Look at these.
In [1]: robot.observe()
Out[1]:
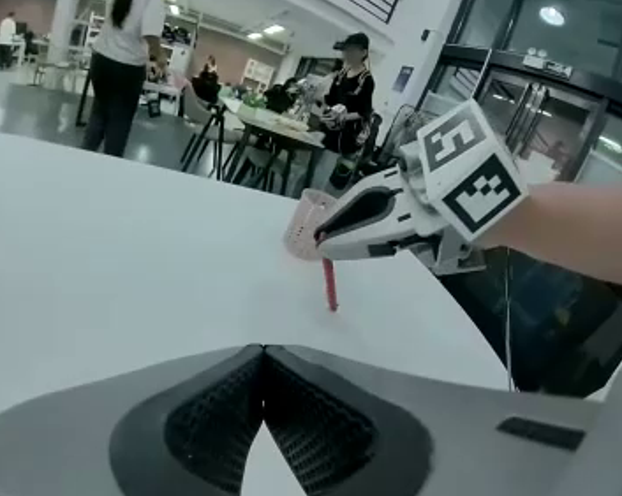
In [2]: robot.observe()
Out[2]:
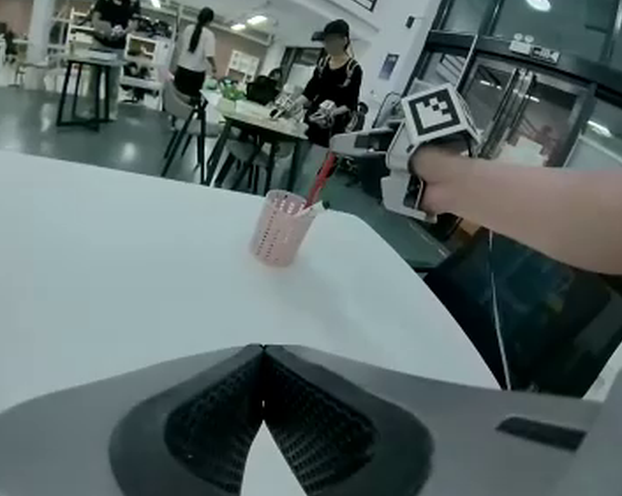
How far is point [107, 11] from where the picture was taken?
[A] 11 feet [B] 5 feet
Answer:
B
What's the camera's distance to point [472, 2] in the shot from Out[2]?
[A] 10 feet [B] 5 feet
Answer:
A
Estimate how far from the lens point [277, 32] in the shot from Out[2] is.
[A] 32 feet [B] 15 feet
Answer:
B
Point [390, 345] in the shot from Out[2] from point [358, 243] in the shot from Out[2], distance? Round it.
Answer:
1 foot.
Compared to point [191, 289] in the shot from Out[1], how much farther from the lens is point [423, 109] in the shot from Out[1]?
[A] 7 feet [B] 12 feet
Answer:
B
